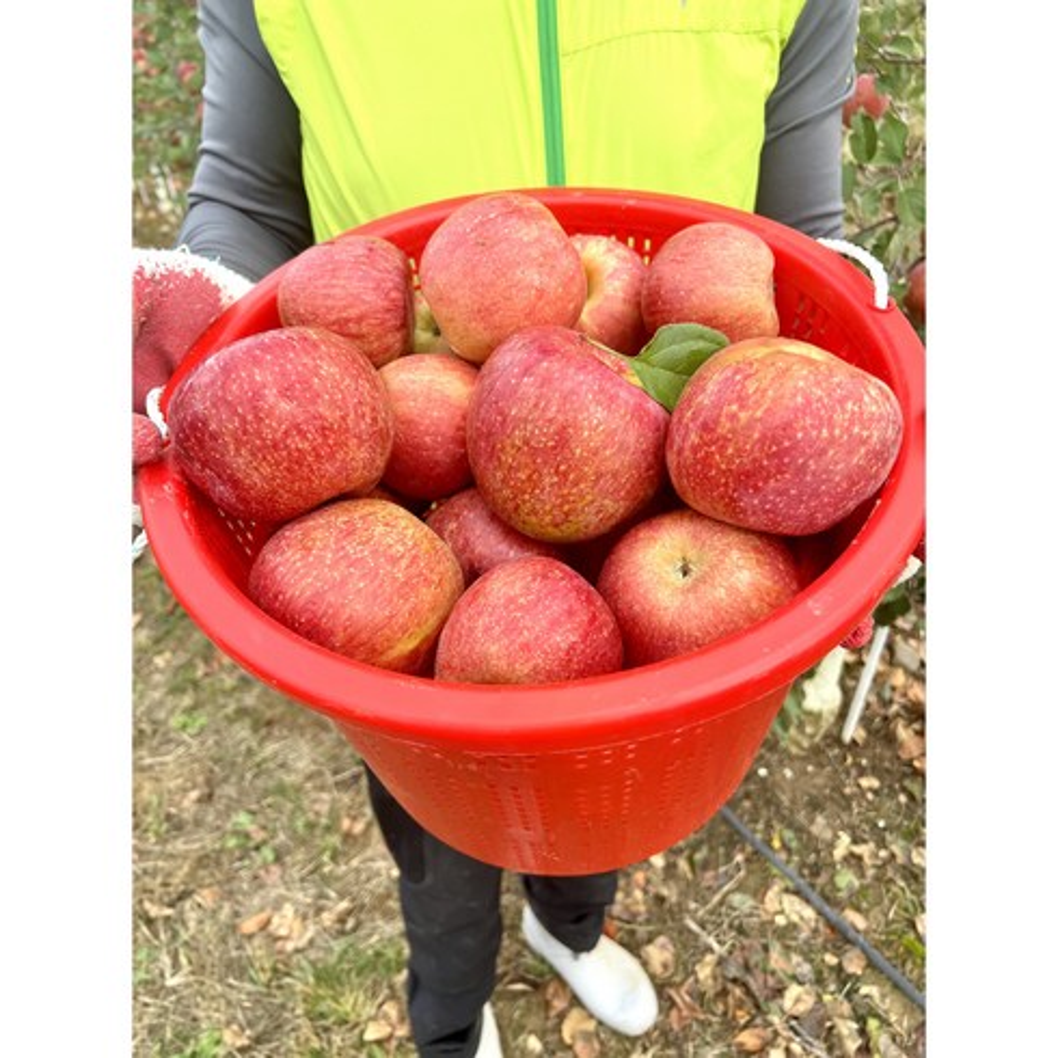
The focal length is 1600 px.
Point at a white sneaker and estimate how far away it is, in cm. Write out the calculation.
Pixel: (599, 979)
Edges: (523, 920), (655, 1020)
Size in pixels = sqrt((655 - 523)**2 + (1020 - 920)**2) = 166 px
Actual size ~ 20.0 cm
Depth = focal length * actual size / size in pixels = 1600 * 20.0 / 166 = 192.8 cm
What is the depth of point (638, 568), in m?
1.235
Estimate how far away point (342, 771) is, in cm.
225.1
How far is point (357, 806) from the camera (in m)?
2.207
